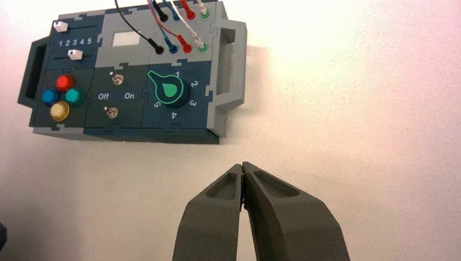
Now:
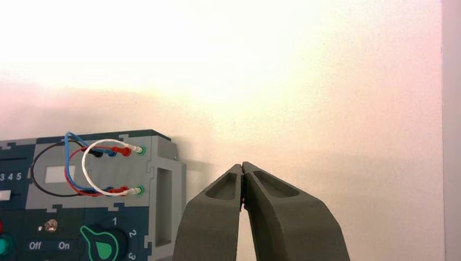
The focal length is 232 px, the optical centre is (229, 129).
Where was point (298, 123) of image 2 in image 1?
[367, 103]
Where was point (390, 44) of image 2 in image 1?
out of view
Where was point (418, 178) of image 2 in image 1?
out of view
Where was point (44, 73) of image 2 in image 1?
hidden
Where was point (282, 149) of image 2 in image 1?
[346, 129]
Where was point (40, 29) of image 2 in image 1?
out of view
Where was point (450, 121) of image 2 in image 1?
out of view
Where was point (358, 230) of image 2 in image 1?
[427, 227]
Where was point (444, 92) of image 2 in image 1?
out of view
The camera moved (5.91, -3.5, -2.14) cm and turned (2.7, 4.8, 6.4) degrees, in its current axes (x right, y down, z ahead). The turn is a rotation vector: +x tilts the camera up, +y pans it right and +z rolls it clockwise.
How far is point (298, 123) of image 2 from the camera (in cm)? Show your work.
Same point in image 1: (367, 103)
Lens distortion: small
Corrected for the turn = (367, 103) rotated by (-2.7, -4.8, -6.4) degrees = (338, 101)
Disparity in x = 338 − 298 = 40 px
Pixels from centre = 338 − 229 = 109 px
Depth = (focal length × move right − pixels from centre × move ahead) ÷ disparity = (232 × 5.91 − 109 × (-2.14)) ÷ 40 = (1371.12 − (-233.26)) ÷ 40 = 1604.38 ÷ 40 = 40.1 cm
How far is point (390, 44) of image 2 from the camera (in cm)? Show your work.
Same point in image 1: out of view, so can't triangulate
Depth by eye ≈ 40.1 cm
